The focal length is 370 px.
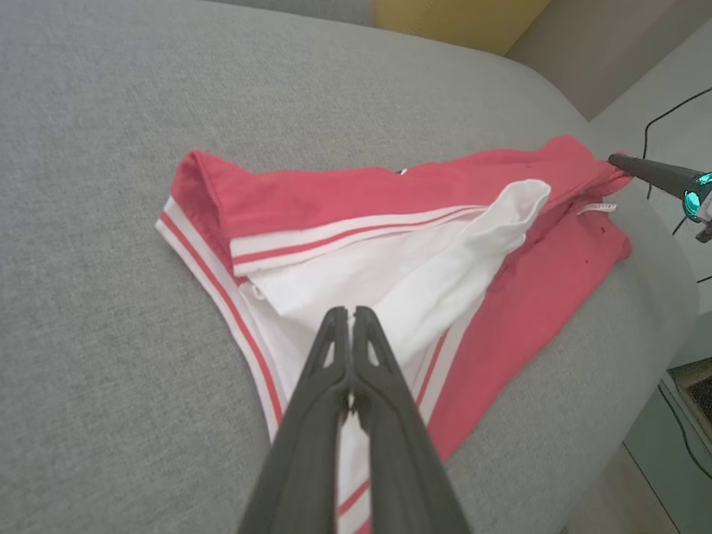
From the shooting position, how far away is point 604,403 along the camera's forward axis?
0.30m

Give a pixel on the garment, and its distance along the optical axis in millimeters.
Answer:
(318, 201), 200 millimeters

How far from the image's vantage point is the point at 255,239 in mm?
170

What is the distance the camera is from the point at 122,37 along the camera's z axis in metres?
0.23

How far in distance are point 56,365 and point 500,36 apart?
84.6 centimetres

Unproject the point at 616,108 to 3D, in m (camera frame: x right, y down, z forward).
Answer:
(0.614, -0.374, 0.891)

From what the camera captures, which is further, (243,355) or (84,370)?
(243,355)

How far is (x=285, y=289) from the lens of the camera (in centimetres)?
16.6

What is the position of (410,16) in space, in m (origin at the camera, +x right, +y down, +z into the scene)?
(0.087, -0.404, 0.614)

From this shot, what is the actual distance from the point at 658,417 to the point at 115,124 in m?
1.10

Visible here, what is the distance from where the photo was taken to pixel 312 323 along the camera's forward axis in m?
0.16

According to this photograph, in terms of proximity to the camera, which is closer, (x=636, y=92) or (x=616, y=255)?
(x=616, y=255)

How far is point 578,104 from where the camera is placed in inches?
30.25

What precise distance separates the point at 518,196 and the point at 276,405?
0.14 metres

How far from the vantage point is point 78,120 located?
188 millimetres

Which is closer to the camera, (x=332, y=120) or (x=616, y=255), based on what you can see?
(x=332, y=120)

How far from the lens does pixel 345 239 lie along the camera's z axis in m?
0.19

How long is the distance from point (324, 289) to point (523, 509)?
19.0 centimetres
